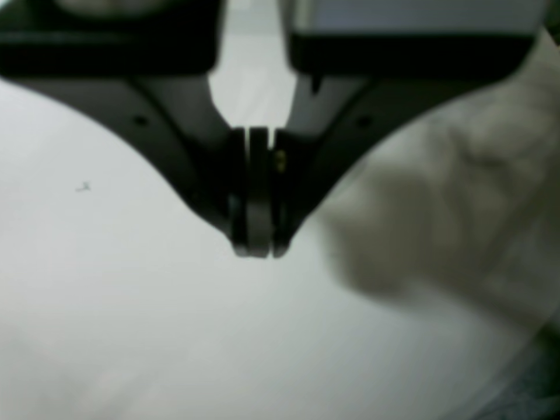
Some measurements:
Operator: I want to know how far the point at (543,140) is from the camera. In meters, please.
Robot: approximately 0.227 m
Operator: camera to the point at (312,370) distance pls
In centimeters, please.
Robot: approximately 20.0 cm
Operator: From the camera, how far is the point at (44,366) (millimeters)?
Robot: approximately 160 mm
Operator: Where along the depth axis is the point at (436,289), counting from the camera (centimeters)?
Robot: approximately 21.7 cm
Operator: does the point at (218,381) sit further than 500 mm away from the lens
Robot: no
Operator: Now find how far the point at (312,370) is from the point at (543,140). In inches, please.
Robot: approximately 8.5 in
